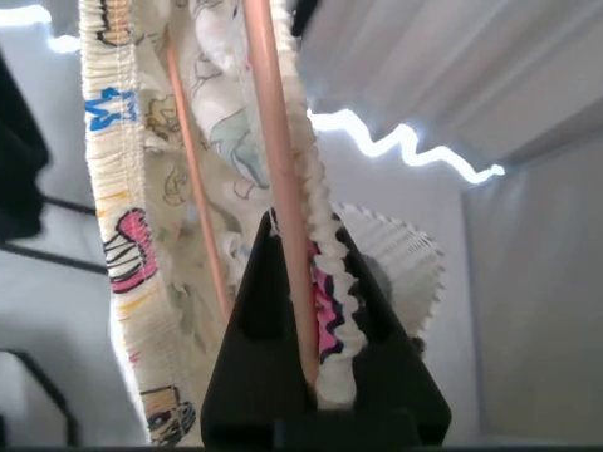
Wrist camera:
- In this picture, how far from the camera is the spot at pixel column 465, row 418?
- 1271 mm
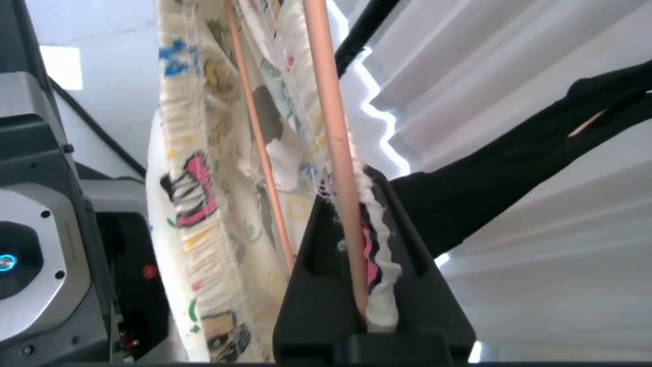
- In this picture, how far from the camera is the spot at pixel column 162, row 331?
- 662 mm
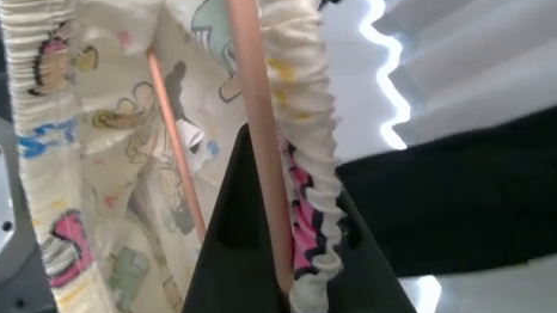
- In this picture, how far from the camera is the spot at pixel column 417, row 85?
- 1330 mm
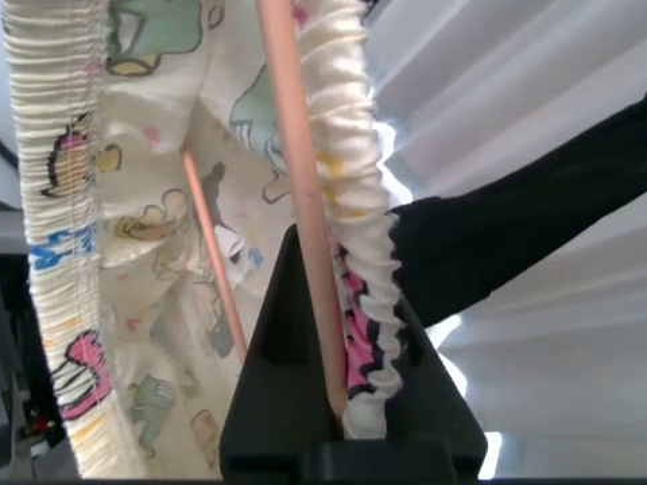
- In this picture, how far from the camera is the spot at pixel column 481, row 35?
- 1150 mm
